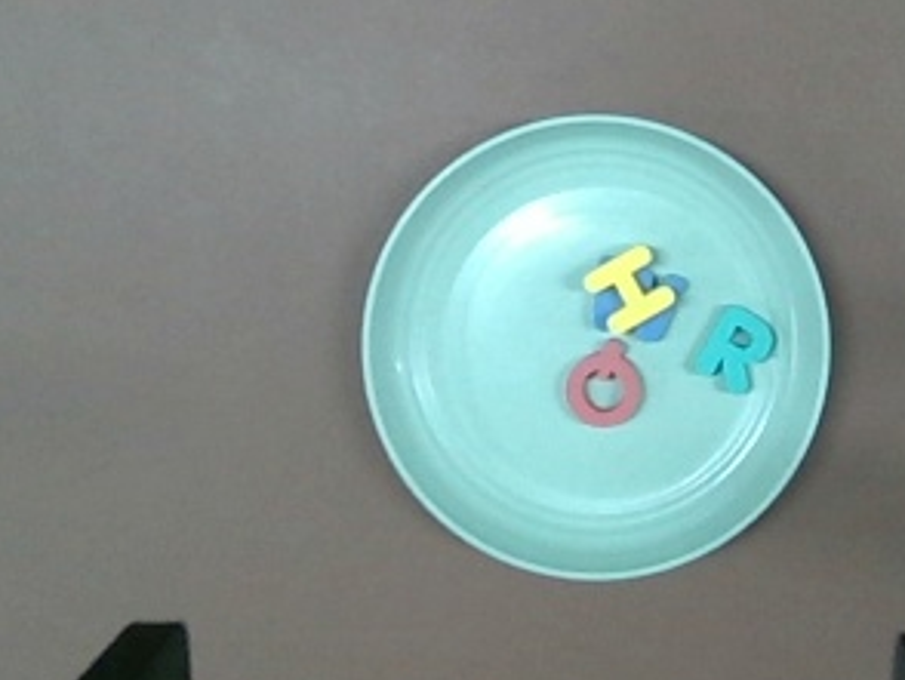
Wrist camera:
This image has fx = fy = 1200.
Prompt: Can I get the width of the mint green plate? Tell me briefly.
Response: About 19.9 cm, judging by the image.

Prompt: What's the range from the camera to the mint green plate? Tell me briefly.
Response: It's 52.9 cm away.

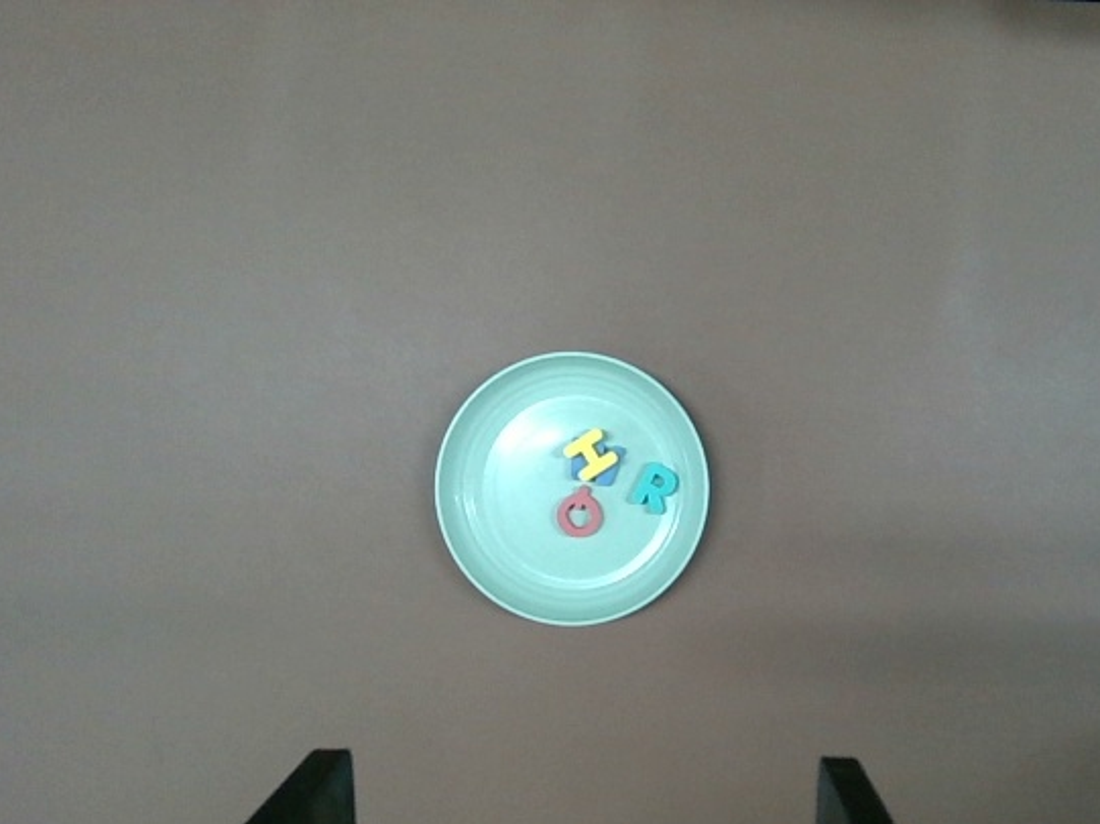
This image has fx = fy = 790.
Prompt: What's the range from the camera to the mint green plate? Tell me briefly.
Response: It's 59.3 cm away.

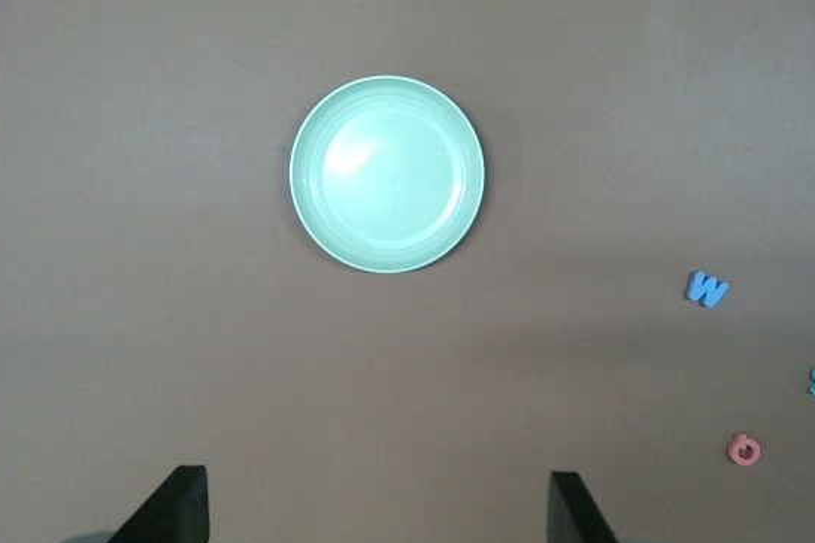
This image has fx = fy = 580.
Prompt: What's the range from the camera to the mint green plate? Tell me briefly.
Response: It's 61.1 cm away.

